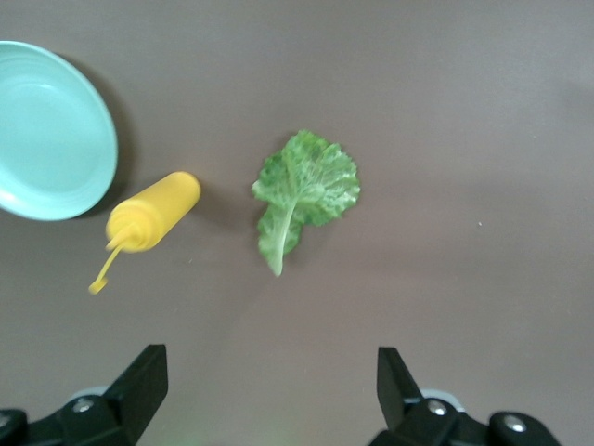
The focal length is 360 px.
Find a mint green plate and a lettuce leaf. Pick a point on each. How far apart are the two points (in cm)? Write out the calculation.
Mint green plate: pixel (58, 141), depth ≈ 42.8 cm
Lettuce leaf: pixel (308, 181), depth ≈ 42.2 cm
Offset across the image ≈ 30.4 cm
Depth offset = 42.8 - 42.2 = 0.6 cm
Straight-line distance = sqrt(offset across the image^2 + depth offset^2) = sqrt(30.4^2 + 0.6^2) = 30.4 cm
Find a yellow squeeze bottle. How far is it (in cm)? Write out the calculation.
Location: (141, 220)
Edge pixels: (118, 204), (152, 246)
Span in the image = sqrt((152 - 118)^2 + (246 - 204)^2) = 54 px
True span ≈ 4.6 cm
Depth = focal length * true span / span in the image = 360 * 4.6 / 54 = 30.7 cm
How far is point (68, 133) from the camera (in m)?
0.424
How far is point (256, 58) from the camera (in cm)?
39.6
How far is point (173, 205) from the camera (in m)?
0.363
